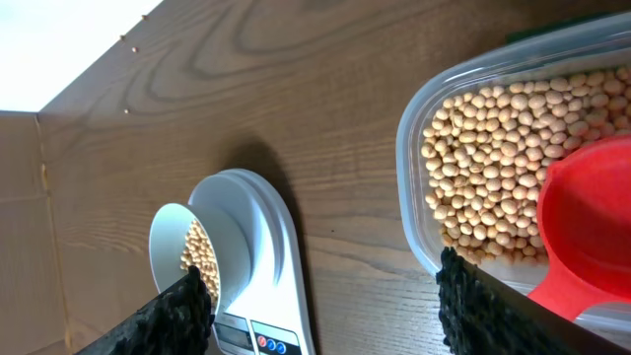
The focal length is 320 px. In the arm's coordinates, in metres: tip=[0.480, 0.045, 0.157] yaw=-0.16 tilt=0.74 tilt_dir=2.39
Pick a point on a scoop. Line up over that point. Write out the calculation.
Scoop: pixel (584, 206)
Going straight down, the gripper lands at: (418, 235)
Gap right in the picture: about 0.068 m
Gap up in the picture: about 0.020 m
Picture right, in the arm's axes = (cos(yaw), sin(yaw)) = (cos(-0.16), sin(-0.16)) = (0.987, -0.159)
Picture up, in the arm's axes = (-sin(yaw), cos(yaw)) = (0.159, 0.987)
Move = gap right * picture right + gap up * picture up = 0.068 * (0.987, -0.159) + 0.020 * (0.159, 0.987) = (0.070, 0.009) m
New position = tip + move = (0.480, 0.045) + (0.070, 0.009) = (0.550, 0.054) m
Distance to move = sqrt(0.070^2 + 0.009^2) = 0.071 m
Lined up before the move (within 0.02 m)? 0.071 >= 0.02, so no
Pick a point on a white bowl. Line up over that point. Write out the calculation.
White bowl: pixel (174, 218)
Going straight down, the gripper lands at: (418, 235)
Gap right in the picture: about -0.251 m
Gap up in the picture: about -0.018 m (measured in the arm's xy plane; from this camera angle, the point appears above the landing spot)
Picture right, in the arm's axes = (cos(yaw), sin(yaw)) = (cos(-0.16), sin(-0.16)) = (0.987, -0.159)
Picture up, in the arm's axes = (-sin(yaw), cos(yaw)) = (0.159, 0.987)
Move = gap right * picture right + gap up * picture up = -0.251 * (0.987, -0.159) + (-0.018) * (0.159, 0.987) = (-0.251, 0.022) m
New position = tip + move = (0.480, 0.045) + (-0.251, 0.022) = (0.229, 0.067) m
Distance to move = sqrt((-0.251)^2 + 0.022^2) = 0.252 m
Lined up before the move (within 0.02 m)? 0.252 >= 0.02, so no
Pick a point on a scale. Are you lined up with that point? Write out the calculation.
Scale: pixel (261, 325)
Going straight down, the gripper lands at: (418, 235)
Gap right in the picture: about -0.182 m
Gap up in the picture: about -0.132 m
Picture right, in the arm's axes = (cos(yaw), sin(yaw)) = (cos(-0.16), sin(-0.16)) = (0.987, -0.159)
Picture up, in the arm's axes = (-sin(yaw), cos(yaw)) = (0.159, 0.987)
Move = gap right * picture right + gap up * picture up = -0.182 * (0.987, -0.159) + (-0.132) * (0.159, 0.987) = (-0.201, -0.101) m
New position = tip + move = (0.480, 0.045) + (-0.201, -0.101) = (0.279, -0.056) m
Distance to move = sqrt((-0.201)^2 + (-0.101)^2) = 0.225 m
Lined up (within 0.02 m)? 0.225 >= 0.02, so no
